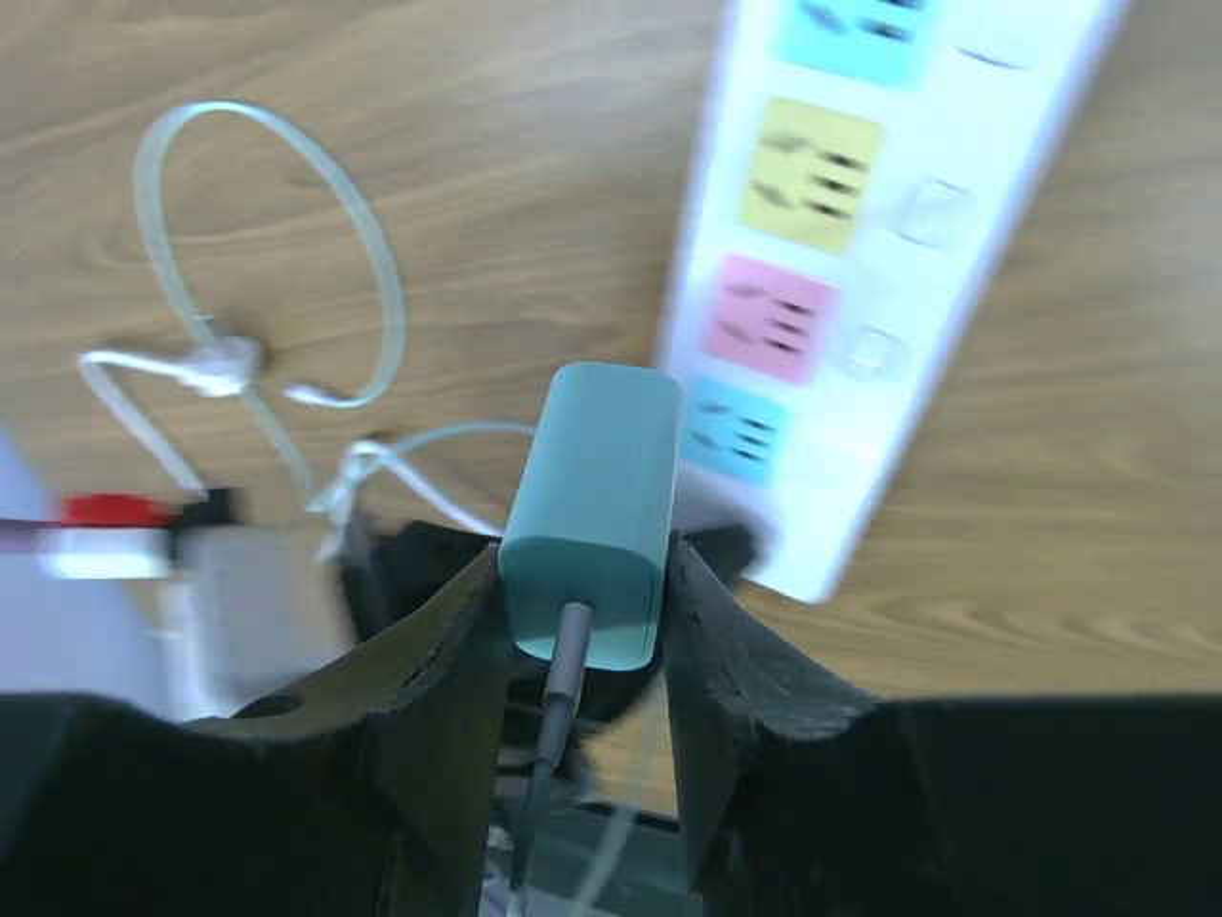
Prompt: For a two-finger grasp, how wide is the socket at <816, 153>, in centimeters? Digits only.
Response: 2.8

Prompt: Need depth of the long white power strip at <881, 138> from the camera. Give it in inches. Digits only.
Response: 7.0

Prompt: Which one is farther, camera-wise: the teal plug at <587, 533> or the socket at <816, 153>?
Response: socket

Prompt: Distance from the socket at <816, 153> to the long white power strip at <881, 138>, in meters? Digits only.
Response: 0.015

